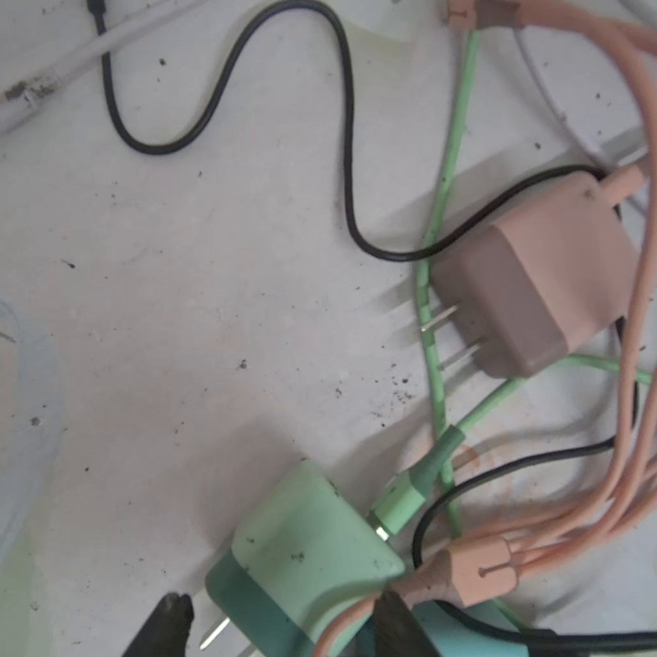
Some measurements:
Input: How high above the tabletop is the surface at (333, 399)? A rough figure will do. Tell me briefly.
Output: It's 0 cm up.
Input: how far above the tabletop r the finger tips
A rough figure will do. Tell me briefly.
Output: I'd estimate 5 cm.
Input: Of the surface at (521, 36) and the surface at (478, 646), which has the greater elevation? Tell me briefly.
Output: The surface at (478, 646) is higher.
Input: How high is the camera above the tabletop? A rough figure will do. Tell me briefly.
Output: It's 15 cm up.
